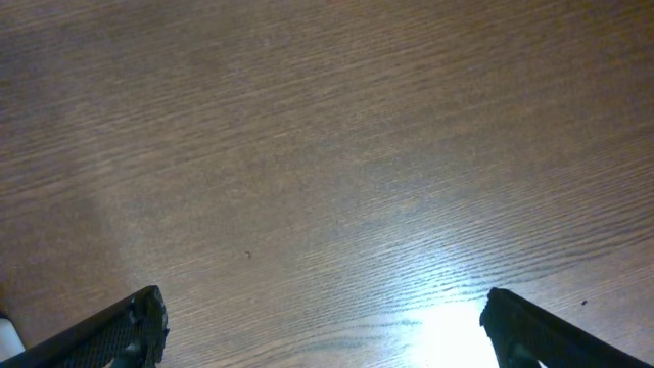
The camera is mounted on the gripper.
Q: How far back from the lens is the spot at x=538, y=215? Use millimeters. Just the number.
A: 259
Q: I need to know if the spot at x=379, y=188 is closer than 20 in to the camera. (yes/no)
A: Yes
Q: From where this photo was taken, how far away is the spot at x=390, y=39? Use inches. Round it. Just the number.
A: 9
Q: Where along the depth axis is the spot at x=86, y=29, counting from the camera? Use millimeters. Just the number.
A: 206
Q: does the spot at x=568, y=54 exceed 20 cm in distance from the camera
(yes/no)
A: Yes
